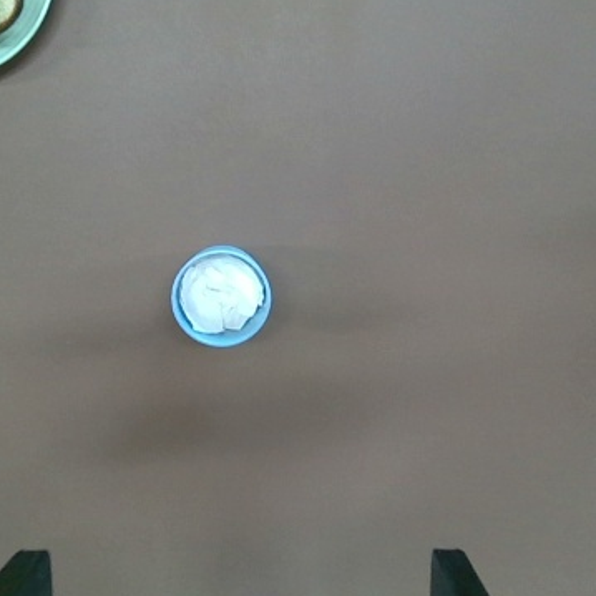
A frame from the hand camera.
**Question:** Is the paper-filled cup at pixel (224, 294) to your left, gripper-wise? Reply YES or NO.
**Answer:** YES

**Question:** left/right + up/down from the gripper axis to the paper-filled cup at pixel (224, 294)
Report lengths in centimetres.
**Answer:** Move 4.0 cm to the left and 5.1 cm up.

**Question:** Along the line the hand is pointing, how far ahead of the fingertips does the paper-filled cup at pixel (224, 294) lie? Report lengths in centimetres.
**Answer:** 38.7 cm along the approach axis.

